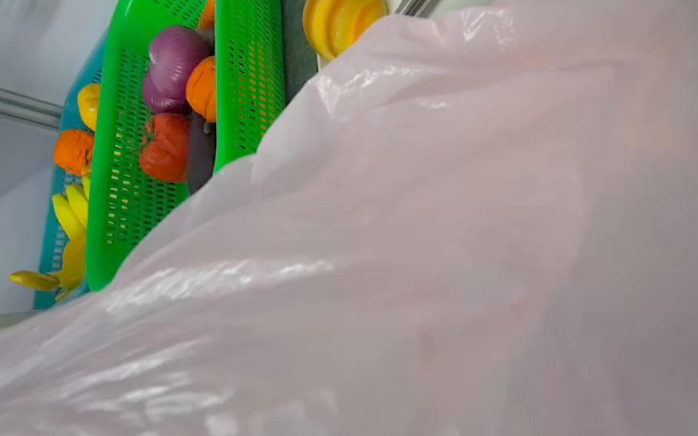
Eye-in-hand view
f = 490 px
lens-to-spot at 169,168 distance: 568 mm
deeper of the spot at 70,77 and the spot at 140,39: the spot at 70,77
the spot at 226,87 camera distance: 411 mm
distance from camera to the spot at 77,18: 698 mm
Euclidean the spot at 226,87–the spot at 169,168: 191 mm
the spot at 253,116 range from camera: 439 mm
